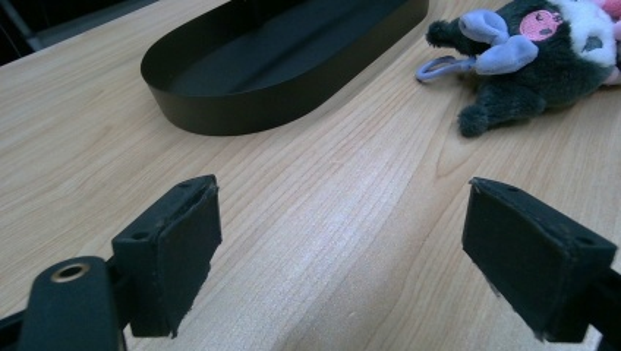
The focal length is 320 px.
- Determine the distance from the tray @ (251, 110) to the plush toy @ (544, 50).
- My estimate is 0.170m.
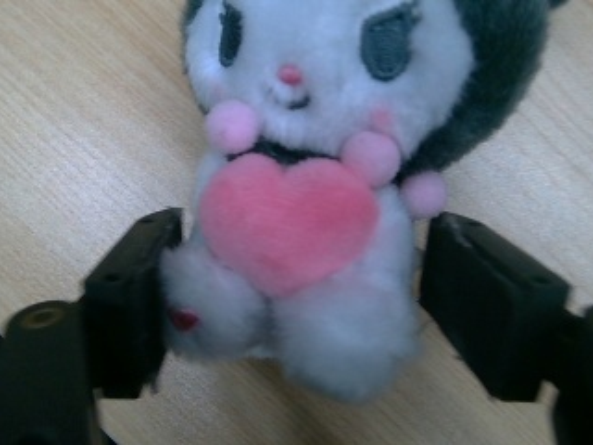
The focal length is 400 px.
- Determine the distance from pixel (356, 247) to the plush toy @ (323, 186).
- My estimate is 0.011m.
